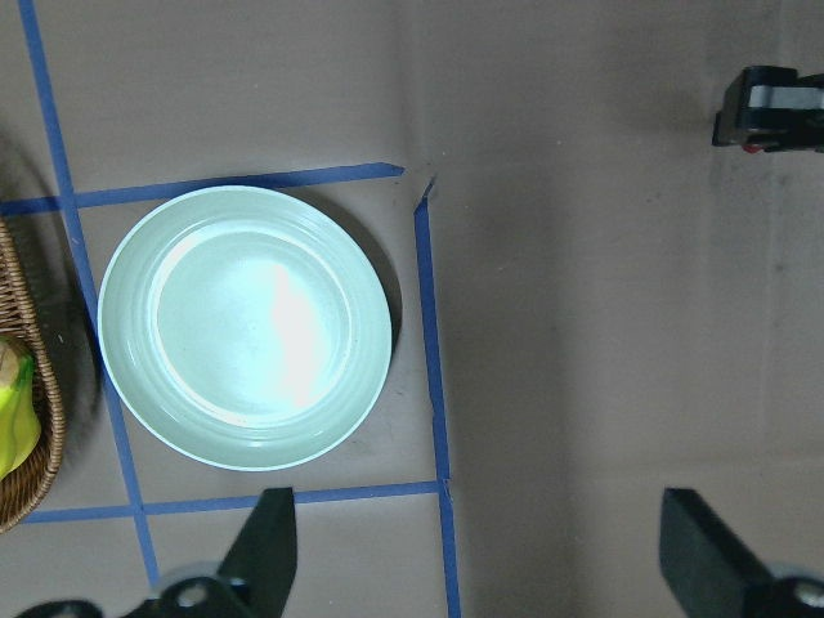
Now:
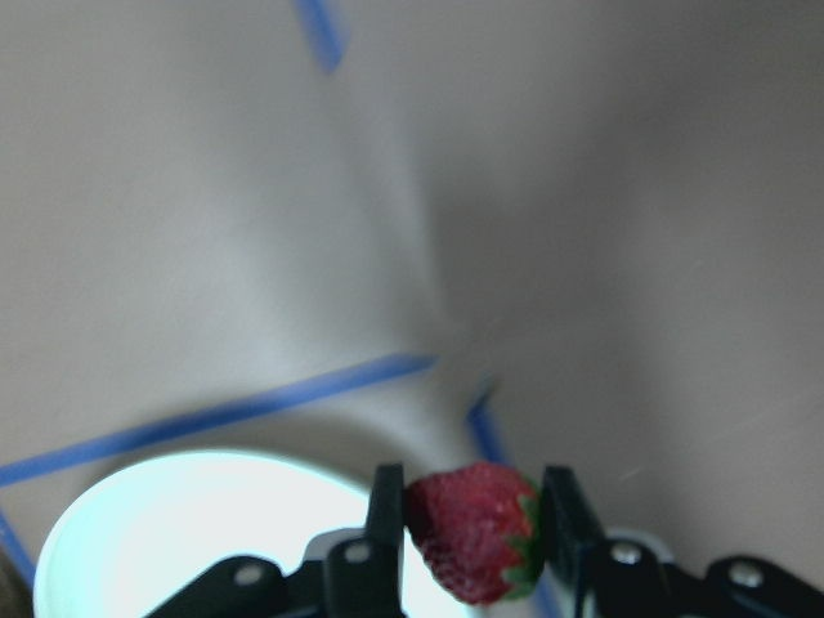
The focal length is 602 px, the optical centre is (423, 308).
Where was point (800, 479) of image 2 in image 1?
[633, 268]
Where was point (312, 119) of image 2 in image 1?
out of view
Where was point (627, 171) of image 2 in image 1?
[565, 47]
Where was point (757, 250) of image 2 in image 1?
[628, 111]
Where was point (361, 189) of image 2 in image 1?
[408, 24]
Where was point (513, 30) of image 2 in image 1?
out of view
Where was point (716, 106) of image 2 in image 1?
[618, 19]
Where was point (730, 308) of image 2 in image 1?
[609, 145]
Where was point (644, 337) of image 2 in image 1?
[557, 154]
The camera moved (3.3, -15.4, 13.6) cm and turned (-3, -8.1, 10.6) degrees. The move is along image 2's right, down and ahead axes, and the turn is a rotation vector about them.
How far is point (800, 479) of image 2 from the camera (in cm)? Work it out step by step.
Match in image 1: (633, 268)
Lens distortion: small
Corrected for the turn = (633, 268) rotated by (3, 8.1, -10.6) degrees = (720, 184)
Shift in y = 184 - 479 = -295 px
Pixels from centre = 184 - 308 = -124 px
Depth = (focal length * move down - pixels from centre * move ahead) / shift = (602 * (-15.4) - (-124) * 13.6) / (-295) = (-9270.8 - (-1686.4)) / (-295) = -7584.4 / (-295) = 25.7 cm
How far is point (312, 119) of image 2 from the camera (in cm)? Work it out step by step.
Match in image 1: out of view, so can't triangulate
Depth ~ 23.1 cm
